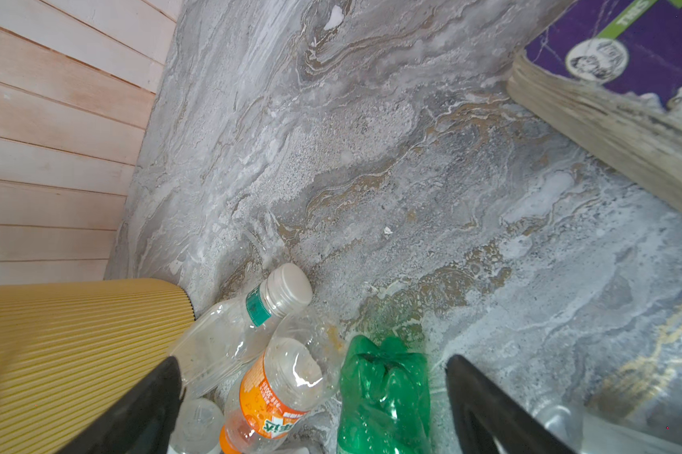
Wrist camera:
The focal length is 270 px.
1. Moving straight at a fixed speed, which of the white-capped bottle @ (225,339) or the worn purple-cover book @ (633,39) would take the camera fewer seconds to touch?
the worn purple-cover book
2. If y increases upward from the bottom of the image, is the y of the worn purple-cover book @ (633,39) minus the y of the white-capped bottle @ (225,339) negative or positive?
positive
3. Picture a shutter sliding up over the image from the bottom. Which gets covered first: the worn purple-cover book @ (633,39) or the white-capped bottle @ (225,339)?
the white-capped bottle
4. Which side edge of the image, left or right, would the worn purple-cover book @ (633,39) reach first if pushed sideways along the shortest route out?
right
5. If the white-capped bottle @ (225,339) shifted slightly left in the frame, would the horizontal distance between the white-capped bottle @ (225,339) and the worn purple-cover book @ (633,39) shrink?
no
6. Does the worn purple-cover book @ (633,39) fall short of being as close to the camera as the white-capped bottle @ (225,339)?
no
